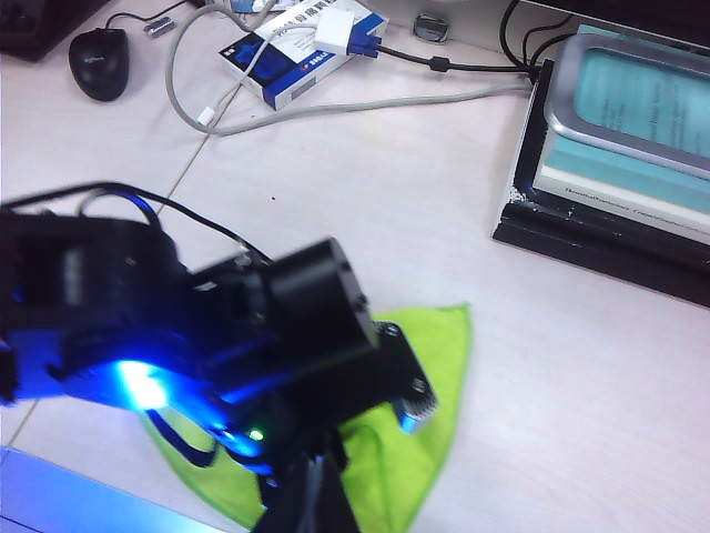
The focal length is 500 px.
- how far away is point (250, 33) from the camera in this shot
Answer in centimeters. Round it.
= 60
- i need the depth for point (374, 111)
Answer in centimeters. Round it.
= 58
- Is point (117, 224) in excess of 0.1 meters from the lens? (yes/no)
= Yes
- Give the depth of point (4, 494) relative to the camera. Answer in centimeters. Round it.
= 104
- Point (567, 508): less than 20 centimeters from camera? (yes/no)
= No
